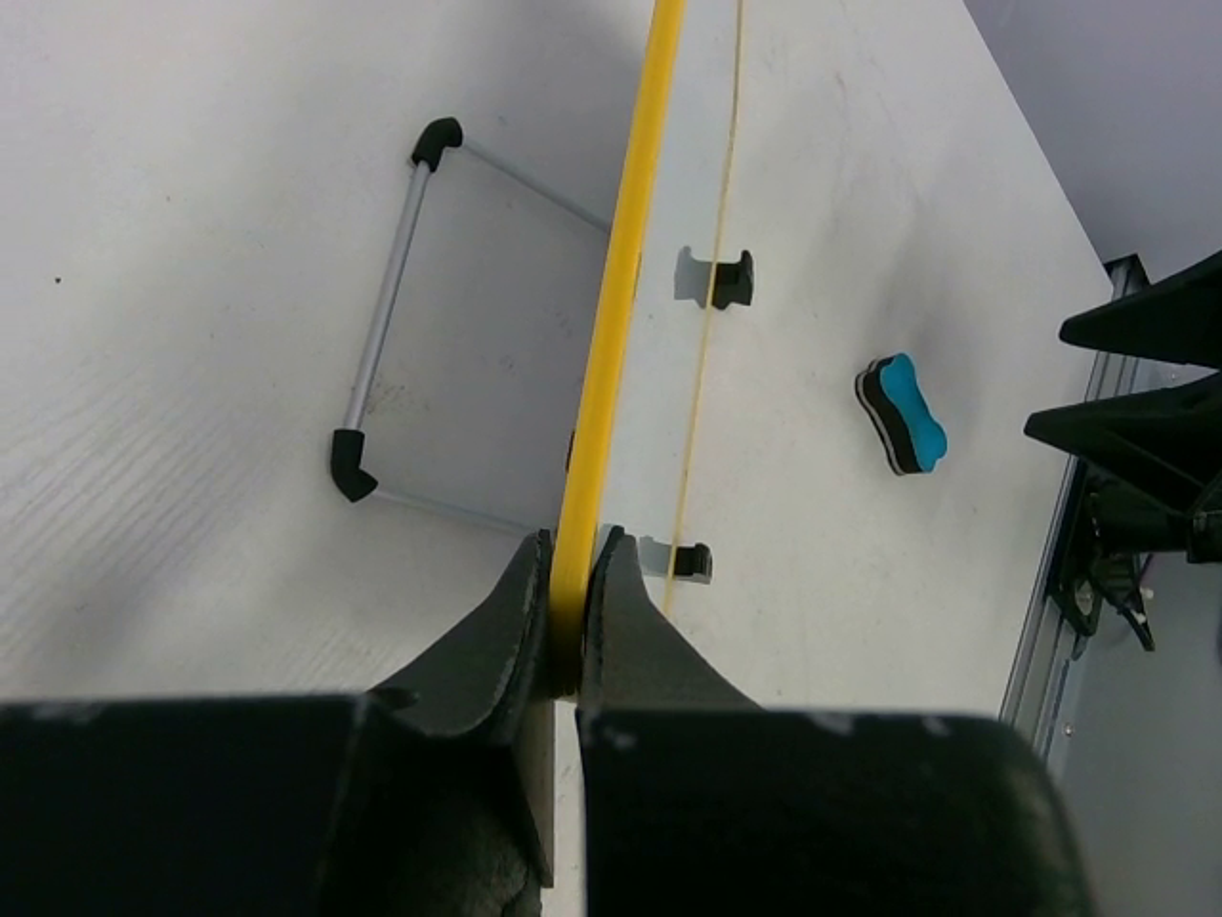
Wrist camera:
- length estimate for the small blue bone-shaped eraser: 74 millimetres
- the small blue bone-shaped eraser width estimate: 32 millimetres
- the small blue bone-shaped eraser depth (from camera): 441 millimetres
